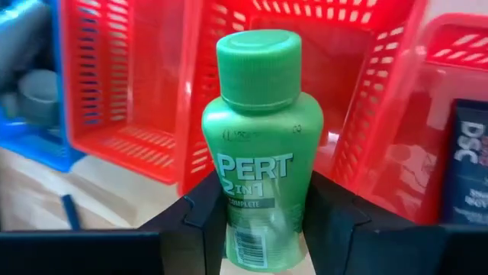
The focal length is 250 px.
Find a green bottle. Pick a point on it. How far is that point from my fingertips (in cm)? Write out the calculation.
Where the fingertips would meet: pixel (266, 180), depth ≈ 10.9 cm
Green bottle: pixel (261, 153), depth ≈ 7.0 cm
Ahead = object depth − fingertip depth = 7.0 − 10.9 = -3.9 cm
Right of the fingertips ≈ -0.5 cm
Down from the fingertips ≈ -1.4 cm
Distance = √(ahead² + right² + down²) = √((-3.9)² + (-0.5)² + (-1.4)²) = 4.2 cm
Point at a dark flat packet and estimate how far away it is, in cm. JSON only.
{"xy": [463, 172], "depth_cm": 14.4}
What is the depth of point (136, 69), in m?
0.22
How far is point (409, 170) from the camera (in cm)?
16.8
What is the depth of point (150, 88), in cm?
22.0
